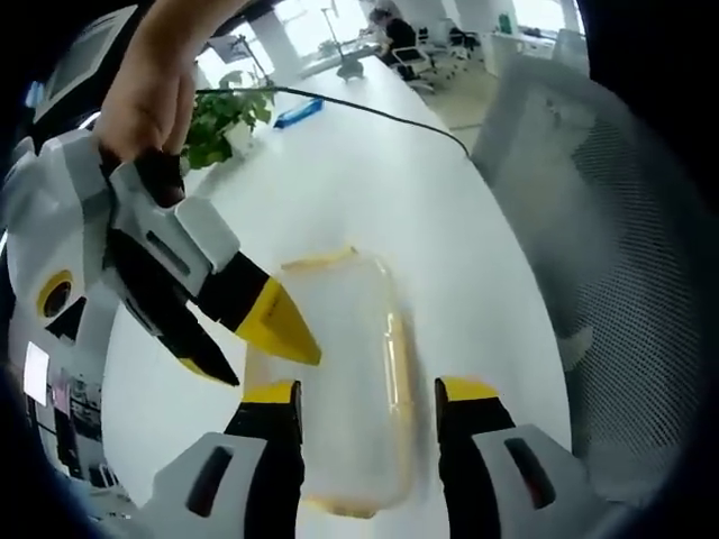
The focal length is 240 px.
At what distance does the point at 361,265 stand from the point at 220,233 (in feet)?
0.593

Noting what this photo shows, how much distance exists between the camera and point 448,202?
265 millimetres

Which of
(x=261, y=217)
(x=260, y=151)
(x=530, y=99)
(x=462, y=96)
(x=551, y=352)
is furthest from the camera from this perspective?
(x=462, y=96)

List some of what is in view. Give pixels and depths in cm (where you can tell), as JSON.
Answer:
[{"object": "clear plastic container", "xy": [343, 337]}, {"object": "potted green plant", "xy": [225, 118], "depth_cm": 47.4}, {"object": "white table", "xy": [371, 180], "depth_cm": 33.2}, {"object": "black cable", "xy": [391, 117]}, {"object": "grey mesh chair", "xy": [595, 225]}]

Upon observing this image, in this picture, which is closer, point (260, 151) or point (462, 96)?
point (260, 151)

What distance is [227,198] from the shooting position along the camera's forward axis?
49.1 centimetres

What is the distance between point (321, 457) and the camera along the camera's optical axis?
162 millimetres

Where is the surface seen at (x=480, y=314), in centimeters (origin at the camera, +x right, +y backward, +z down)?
(10.0, -19.0, 4.0)

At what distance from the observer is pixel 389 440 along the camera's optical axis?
158mm

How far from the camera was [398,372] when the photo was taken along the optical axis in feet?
0.616

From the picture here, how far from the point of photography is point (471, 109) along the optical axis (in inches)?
68.36

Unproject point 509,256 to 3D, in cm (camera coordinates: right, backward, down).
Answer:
(14.2, -20.7, -1.3)

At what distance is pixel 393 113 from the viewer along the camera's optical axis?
44.7 centimetres

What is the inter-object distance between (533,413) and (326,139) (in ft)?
1.878

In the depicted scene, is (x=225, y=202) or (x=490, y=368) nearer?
(x=490, y=368)

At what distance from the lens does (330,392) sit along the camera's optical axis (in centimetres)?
19.5

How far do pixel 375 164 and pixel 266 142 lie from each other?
489mm

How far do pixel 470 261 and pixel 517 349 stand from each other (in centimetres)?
9.8
